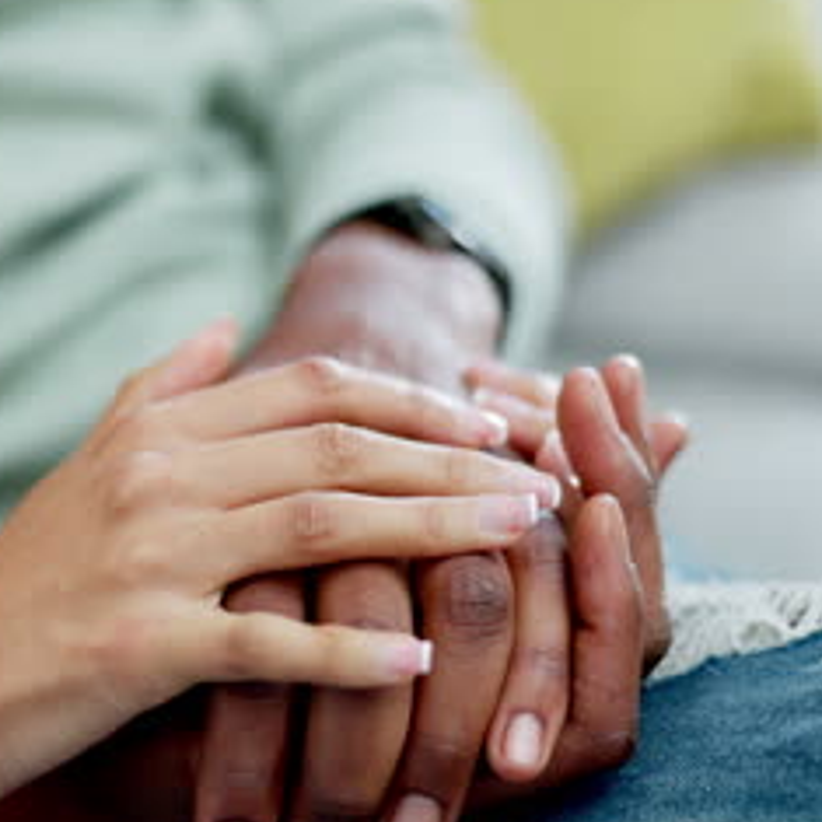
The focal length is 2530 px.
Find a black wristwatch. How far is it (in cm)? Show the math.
Pixel: (438, 236)
Opposite edges: (376, 204), (508, 278)
Apparent span = sqrt((508 - 376)^2 + (278 - 204)^2) = 151 px
True span: about 4.8 cm
Distance = focal length * true span / apparent span = 2530 * 4.8 / 151 = 80.4 cm
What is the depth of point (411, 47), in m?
0.90
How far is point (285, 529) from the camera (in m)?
0.63
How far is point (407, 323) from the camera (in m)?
0.74
